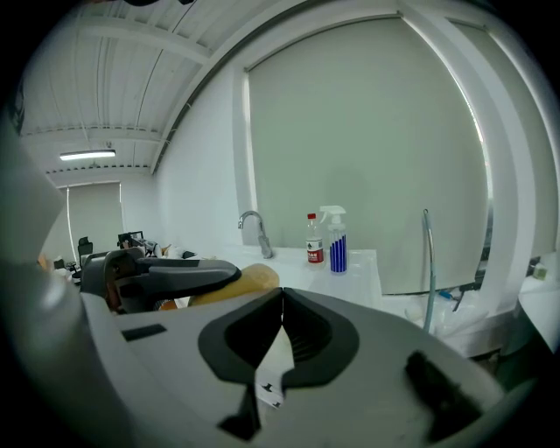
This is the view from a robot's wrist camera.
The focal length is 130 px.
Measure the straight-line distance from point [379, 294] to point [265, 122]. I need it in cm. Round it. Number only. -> 118
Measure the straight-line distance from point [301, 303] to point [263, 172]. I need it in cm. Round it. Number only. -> 96
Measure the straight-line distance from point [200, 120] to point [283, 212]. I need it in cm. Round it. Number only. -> 143
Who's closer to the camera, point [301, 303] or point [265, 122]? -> point [301, 303]
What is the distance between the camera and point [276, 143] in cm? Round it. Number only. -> 85
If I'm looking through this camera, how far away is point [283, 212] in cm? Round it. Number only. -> 88
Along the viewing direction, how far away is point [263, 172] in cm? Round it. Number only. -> 93
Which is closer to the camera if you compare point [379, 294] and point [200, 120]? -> point [379, 294]
